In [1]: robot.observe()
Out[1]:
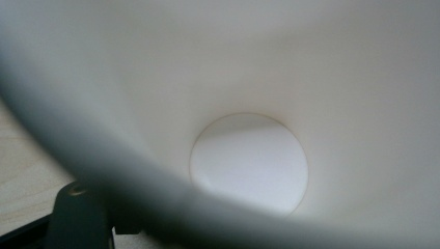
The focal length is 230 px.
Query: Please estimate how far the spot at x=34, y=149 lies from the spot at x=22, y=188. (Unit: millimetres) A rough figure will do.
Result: 20 mm
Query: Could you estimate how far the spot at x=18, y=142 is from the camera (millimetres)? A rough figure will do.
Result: 121 mm
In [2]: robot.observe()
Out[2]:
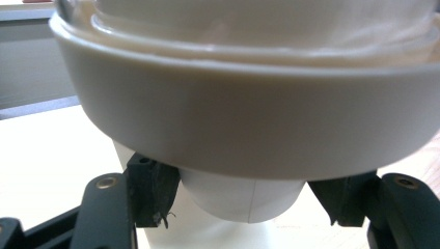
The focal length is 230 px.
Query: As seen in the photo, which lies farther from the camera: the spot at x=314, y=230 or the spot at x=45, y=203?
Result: The spot at x=45, y=203
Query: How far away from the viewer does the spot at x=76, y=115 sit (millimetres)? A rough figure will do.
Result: 428 mm
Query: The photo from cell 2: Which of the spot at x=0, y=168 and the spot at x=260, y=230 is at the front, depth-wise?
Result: The spot at x=260, y=230
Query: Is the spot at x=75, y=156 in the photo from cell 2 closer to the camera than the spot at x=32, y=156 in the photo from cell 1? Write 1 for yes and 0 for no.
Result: 0
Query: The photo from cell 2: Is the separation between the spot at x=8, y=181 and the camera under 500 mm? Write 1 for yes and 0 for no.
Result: 1
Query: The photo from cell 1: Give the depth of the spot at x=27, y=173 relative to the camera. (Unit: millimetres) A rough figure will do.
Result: 111 mm
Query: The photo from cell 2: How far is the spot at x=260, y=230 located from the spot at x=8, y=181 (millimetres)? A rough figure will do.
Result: 311 mm
